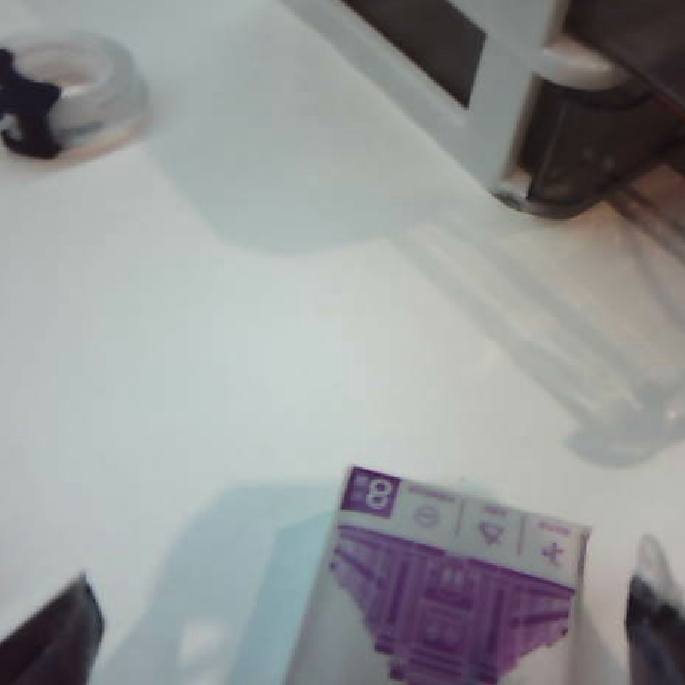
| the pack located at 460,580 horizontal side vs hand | right |
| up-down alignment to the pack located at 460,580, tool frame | down by 2.7 cm |
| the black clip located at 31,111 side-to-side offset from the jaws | left by 11.6 cm |
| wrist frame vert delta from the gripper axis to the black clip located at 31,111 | up by 3.7 cm |
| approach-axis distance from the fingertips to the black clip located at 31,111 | 15.3 cm |
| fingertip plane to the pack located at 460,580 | 2.7 cm |
